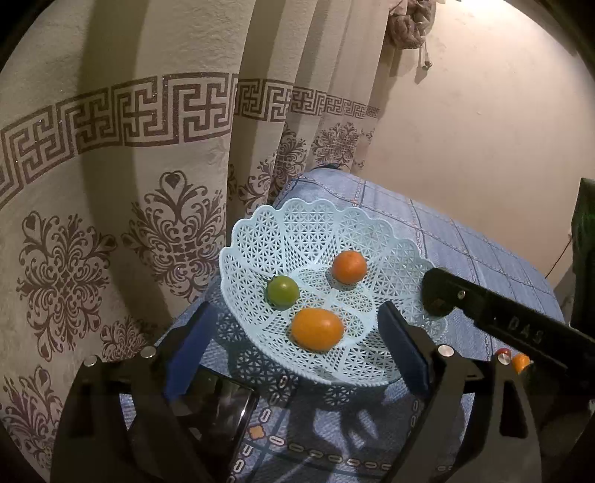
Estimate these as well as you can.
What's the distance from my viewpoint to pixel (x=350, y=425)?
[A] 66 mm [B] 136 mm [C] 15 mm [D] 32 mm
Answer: B
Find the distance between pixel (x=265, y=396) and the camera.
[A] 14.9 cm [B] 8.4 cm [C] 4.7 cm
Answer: A
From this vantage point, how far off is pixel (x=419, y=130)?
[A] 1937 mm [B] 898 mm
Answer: B
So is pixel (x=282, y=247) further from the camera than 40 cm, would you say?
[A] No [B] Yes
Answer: A
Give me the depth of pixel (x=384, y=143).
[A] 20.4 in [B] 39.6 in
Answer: B
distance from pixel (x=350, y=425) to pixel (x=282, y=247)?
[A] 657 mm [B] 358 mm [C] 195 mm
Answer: C
